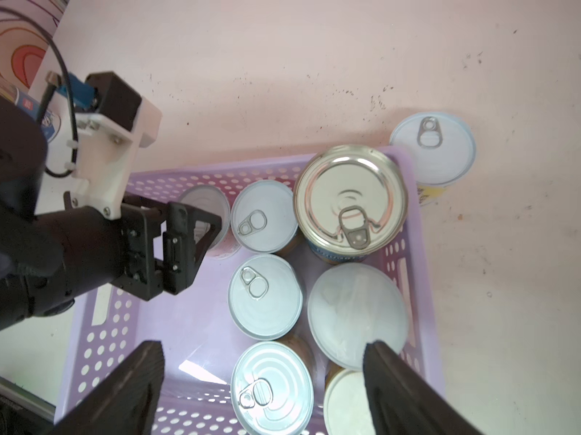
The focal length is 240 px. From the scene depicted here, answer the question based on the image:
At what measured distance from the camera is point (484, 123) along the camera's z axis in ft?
1.040

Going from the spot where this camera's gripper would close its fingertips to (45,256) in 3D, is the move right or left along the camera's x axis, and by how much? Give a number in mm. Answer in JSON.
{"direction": "left", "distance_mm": 111}

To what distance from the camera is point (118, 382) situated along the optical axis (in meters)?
0.072

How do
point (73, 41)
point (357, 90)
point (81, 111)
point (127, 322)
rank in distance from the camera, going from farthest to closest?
point (73, 41) → point (357, 90) → point (127, 322) → point (81, 111)

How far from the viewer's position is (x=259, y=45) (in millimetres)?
398

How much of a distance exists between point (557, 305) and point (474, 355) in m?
0.089

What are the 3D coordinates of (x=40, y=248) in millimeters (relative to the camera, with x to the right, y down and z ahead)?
(-120, 14, 106)

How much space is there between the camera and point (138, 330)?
1.006 ft

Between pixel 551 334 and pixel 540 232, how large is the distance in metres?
0.092

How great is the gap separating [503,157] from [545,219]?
74mm

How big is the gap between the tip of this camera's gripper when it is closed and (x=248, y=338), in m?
0.217

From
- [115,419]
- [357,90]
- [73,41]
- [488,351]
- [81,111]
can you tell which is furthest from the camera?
[73,41]

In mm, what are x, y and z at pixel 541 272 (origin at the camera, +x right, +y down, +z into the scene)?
(249, 52, 271)

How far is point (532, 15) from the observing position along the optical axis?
1.127 feet

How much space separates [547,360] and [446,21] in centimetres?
39.3

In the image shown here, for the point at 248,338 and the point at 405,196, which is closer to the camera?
the point at 405,196

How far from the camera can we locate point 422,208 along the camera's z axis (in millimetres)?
302

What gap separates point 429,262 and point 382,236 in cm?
13.1

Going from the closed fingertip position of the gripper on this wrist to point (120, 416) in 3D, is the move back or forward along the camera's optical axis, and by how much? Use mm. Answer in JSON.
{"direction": "back", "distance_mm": 28}

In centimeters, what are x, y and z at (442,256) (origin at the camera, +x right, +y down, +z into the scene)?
(16.5, 4.0, 28.6)

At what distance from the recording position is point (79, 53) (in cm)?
46.7

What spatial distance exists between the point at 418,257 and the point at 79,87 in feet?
0.912

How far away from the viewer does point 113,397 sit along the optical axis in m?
0.067

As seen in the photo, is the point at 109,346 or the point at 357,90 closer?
the point at 109,346

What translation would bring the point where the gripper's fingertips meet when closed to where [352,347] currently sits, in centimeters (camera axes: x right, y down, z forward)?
(5.6, 4.5, 10.2)

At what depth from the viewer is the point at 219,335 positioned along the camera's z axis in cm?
29.5

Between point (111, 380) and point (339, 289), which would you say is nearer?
point (111, 380)
